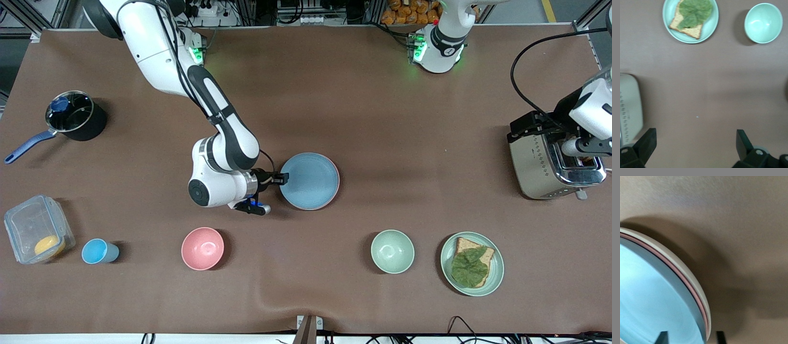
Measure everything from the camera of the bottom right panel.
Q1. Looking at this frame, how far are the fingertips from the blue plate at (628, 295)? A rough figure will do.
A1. 0.12 meters.

